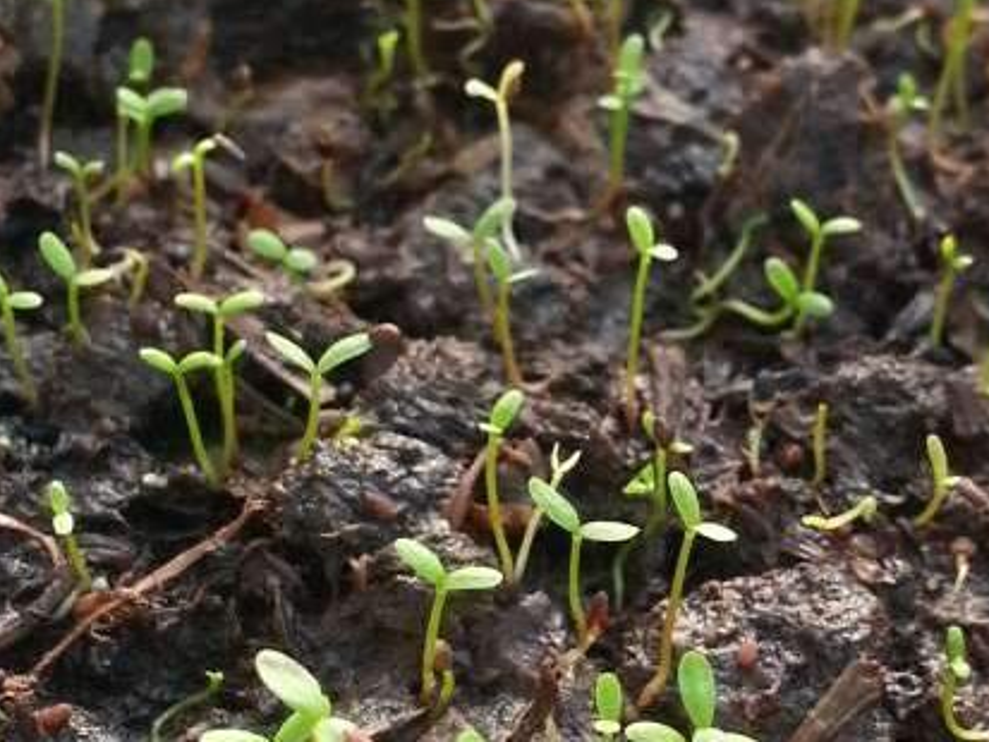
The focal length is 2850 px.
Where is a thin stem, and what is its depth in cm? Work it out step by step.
Position in the image: (496, 508)
Opposite edges: (489, 436), (506, 578)
Size in pixels = √((506 - 489)² + (578 - 436)²) = 143 px
True size ≈ 1.7 cm
Depth = focal length × true size / size in pixels = 2850 × 1.7 / 143 = 33.9 cm
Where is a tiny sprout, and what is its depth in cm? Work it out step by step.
Position in the image: (678, 578)
Opposite edges: (628, 738), (695, 489)
Size in pixels = √((695 - 628)² + (738 - 489)²) = 258 px
True size ≈ 3.0 cm
Depth = focal length × true size / size in pixels = 2850 × 3.0 / 258 = 33.1 cm
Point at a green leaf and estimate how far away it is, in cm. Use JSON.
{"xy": [698, 688], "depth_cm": 31.8}
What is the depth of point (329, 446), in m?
0.353
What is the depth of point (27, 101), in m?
0.411
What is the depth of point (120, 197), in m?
0.396
